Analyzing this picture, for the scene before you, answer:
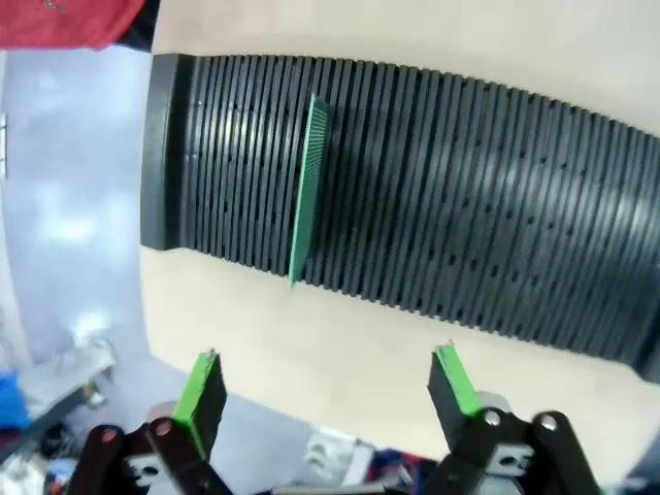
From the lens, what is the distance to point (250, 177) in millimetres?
292

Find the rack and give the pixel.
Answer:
(464,206)

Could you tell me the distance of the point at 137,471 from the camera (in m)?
0.08

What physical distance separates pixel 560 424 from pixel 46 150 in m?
2.22

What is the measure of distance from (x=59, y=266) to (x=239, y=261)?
202.1cm

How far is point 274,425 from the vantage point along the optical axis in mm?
1391

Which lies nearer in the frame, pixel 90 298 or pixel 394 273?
pixel 394 273

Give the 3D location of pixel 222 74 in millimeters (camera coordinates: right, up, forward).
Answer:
(-89, 148, 276)

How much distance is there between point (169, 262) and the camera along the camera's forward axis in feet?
1.21

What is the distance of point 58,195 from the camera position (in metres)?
1.57

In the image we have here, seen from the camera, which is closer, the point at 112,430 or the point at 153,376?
the point at 112,430

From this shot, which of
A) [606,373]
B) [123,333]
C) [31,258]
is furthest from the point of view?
[31,258]

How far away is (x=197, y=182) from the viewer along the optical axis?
31.0 centimetres

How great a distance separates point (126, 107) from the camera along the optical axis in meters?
1.28

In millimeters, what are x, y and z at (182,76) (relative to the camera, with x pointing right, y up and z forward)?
(-126, 150, 277)

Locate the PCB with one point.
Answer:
(307, 190)

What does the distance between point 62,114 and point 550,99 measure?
2.01m

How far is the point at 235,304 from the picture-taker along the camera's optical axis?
352 millimetres

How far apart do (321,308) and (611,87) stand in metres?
0.30
